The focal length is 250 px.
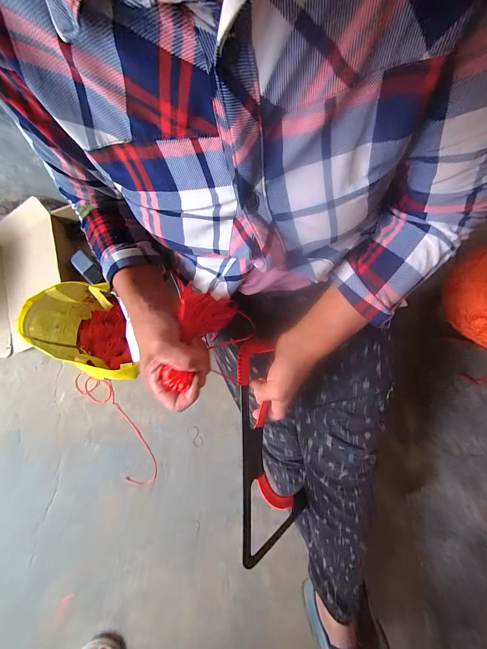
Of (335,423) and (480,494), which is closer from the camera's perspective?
(335,423)

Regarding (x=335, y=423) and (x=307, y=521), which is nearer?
(x=335, y=423)

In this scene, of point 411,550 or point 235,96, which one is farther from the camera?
point 411,550

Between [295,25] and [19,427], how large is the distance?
3.384 feet

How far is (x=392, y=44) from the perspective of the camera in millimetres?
145

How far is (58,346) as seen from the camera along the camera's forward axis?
2.099 feet

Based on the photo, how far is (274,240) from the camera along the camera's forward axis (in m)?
0.257

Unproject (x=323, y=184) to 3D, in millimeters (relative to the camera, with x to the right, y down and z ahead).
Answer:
(71, -125, 221)

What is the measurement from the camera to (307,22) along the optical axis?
13.9cm

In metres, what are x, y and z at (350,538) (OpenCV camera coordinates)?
(0.191, 0.382, 0.441)

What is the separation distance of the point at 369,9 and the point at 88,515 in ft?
3.262

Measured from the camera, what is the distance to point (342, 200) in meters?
0.234

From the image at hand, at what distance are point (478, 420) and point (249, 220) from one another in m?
0.894

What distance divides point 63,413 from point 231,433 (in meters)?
0.506

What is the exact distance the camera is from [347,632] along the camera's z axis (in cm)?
45.9

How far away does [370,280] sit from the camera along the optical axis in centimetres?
28.4

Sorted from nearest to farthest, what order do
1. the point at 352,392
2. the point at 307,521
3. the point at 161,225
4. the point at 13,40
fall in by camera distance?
the point at 13,40
the point at 161,225
the point at 352,392
the point at 307,521

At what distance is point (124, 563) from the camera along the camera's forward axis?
64.5 cm

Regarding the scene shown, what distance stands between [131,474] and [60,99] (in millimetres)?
798

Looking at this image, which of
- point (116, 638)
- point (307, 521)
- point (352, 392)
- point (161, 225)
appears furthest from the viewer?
point (116, 638)

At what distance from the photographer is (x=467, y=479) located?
671mm

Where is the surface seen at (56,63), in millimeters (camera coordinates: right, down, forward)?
(-132, -184, 175)

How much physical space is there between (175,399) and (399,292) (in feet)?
0.905
